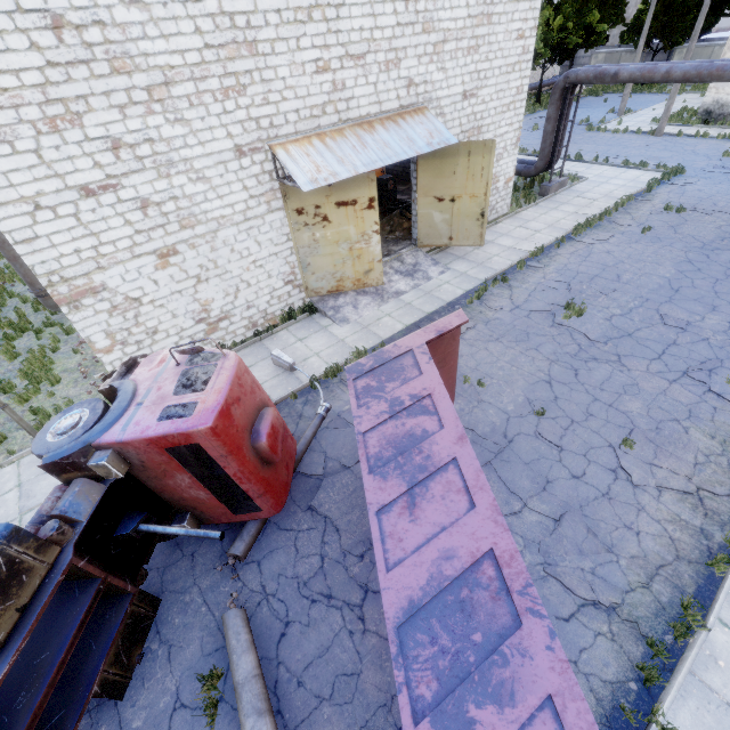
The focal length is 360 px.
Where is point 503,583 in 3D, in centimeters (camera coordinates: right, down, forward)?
(135, 214, 357)

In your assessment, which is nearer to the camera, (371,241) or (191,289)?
(191,289)

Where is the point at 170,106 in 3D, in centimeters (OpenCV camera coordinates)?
(-450, -597, 844)

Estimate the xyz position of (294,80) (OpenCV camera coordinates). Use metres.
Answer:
(-1.88, -7.62, 9.77)

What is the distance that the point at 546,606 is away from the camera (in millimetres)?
5988

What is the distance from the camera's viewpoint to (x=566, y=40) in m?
35.0

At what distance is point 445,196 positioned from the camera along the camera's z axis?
1411cm

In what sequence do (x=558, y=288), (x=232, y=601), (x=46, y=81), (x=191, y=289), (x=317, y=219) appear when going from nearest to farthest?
(x=232, y=601)
(x=46, y=81)
(x=191, y=289)
(x=317, y=219)
(x=558, y=288)

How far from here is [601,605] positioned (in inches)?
233

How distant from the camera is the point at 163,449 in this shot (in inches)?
223

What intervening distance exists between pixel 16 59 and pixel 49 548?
8620 millimetres

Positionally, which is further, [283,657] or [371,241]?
[371,241]

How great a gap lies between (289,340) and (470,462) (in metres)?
8.85

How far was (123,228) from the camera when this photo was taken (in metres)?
8.98

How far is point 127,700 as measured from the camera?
18.5 feet

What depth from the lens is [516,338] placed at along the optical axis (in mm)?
11141

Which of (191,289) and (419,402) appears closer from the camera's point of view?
(419,402)

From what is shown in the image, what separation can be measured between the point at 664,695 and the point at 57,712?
27.2ft

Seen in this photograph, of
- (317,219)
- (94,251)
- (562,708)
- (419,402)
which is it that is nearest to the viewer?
(562,708)

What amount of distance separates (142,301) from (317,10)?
885 centimetres

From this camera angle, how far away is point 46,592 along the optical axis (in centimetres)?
481

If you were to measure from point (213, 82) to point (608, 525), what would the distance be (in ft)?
42.2

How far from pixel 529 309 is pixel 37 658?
13.5 metres
